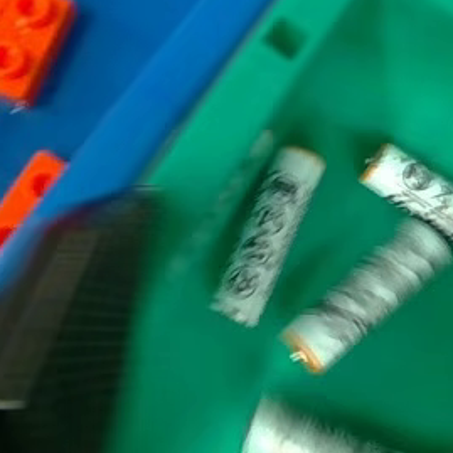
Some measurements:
Q: Please work out how wide the batteries at pixel 362,302 is.
A: 0.014 m
Q: What is the distance between the camera and the batteries at pixel 362,302?
A: 0.175 m
